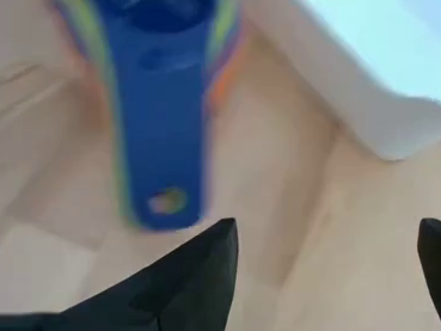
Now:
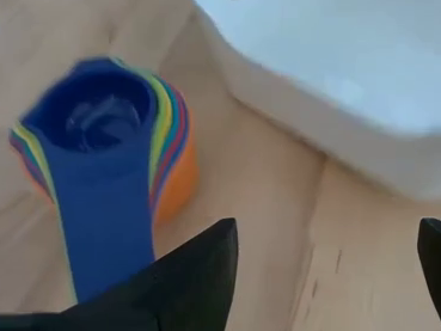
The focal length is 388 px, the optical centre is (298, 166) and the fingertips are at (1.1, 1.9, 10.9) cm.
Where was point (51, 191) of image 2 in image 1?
[101, 66]
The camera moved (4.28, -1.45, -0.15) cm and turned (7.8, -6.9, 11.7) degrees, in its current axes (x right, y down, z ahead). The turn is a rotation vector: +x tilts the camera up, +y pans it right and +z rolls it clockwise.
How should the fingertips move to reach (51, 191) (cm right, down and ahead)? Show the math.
In image 1: (101, 66)
Lens distortion: small
With the camera's turn undone = (101, 66) rotated by (-7.8, 6.9, -11.7) degrees = (150, 158)
Disparity in x = 150 − 51 = 99 px
Pixels from centre = 150 − 298 = -148 px
Depth = (focal length × move right − pixels from centre × move ahead) / disparity = (388 × 4.28 − (-148) × (-0.15)) / 99 = (1660.64 − 22.2) / 99 = 1638.44 / 99 = 16.5 cm
Right of the camera = (x − centre x) × depth / focal length = (51 − 298) × 16.5 / 388 = -10.5 cm
Down from the camera = (y − centre y) × depth / focal length = (191 − 166) × 16.5 / 388 = 1.1 cm
From the fingertips = (right, down, depth) − fingertips = (-10.5, 1.1, 16.5) − (1.1, 1.9, 10.9) = (-11.6, -0.8, 5.6) cm
Between the fingers? no
